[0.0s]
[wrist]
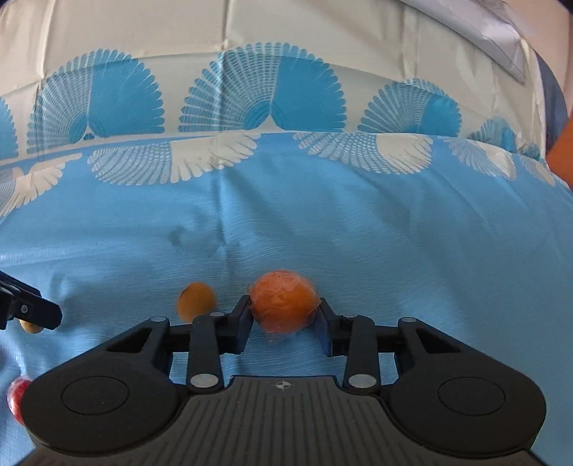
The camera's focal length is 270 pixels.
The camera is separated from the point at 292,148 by 13 inches.
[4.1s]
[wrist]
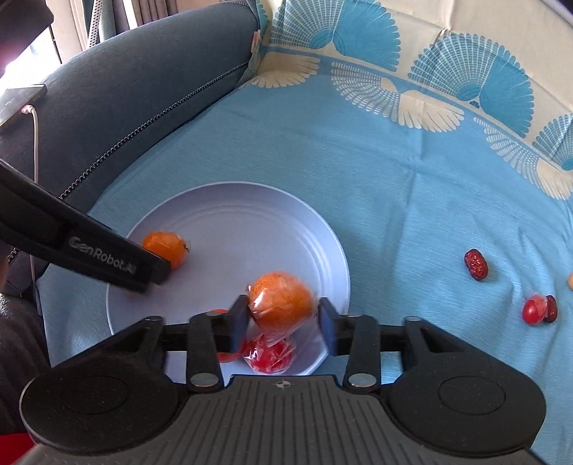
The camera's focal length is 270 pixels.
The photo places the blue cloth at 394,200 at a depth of 11 inches.
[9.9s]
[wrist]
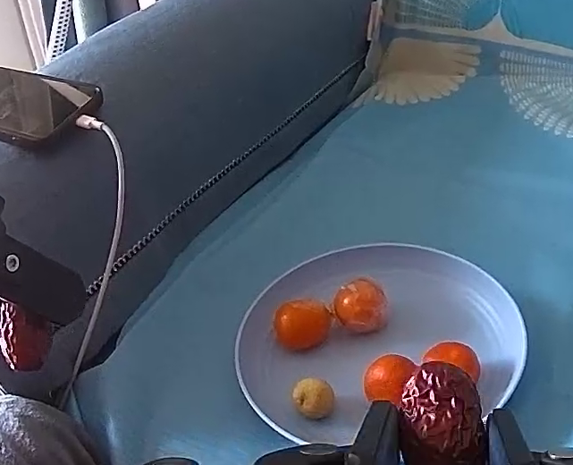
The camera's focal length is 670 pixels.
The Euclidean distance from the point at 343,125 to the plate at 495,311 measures 12 inches.
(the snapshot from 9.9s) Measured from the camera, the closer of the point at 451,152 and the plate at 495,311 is the plate at 495,311.
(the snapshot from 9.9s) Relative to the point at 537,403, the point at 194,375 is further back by 2 inches.
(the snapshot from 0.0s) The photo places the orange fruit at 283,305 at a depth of 5 inches.
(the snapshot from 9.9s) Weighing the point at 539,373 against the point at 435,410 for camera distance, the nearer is the point at 435,410.
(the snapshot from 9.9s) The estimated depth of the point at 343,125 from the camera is 27 inches.
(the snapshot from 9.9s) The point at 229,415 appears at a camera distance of 17 inches.
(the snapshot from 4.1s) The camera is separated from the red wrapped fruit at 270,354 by 6 inches.
